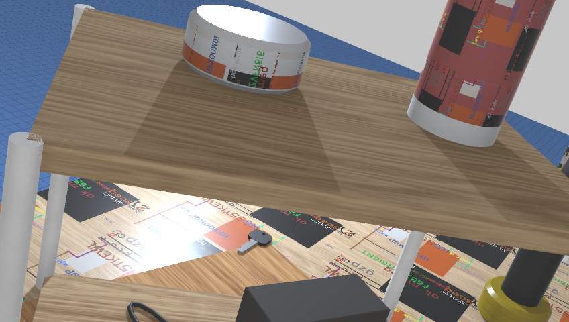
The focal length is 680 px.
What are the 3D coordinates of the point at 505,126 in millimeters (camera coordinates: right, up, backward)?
(172, 27, -528)

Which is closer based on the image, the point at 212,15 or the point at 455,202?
the point at 455,202

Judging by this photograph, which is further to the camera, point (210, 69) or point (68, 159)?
point (210, 69)

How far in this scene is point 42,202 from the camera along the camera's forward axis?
0.740 meters

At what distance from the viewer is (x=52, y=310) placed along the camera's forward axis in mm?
571

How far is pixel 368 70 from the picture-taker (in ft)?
1.865

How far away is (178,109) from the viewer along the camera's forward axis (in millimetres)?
383

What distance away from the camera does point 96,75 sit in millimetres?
396

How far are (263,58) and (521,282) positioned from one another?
1.500ft

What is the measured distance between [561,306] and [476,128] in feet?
1.585

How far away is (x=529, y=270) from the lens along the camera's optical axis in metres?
0.732

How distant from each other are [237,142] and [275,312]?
22.4 cm

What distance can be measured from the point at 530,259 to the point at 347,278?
9.27 inches

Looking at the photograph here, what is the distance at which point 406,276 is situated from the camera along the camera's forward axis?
2.196 ft

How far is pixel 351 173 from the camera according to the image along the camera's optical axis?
367 millimetres

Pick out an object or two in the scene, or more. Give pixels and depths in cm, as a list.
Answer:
- can (245,49): 42.4 cm
- key (255,239): 78.1 cm

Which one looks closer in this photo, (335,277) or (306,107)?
(306,107)

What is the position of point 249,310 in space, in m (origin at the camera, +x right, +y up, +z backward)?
(-0.029, -0.123, -0.560)
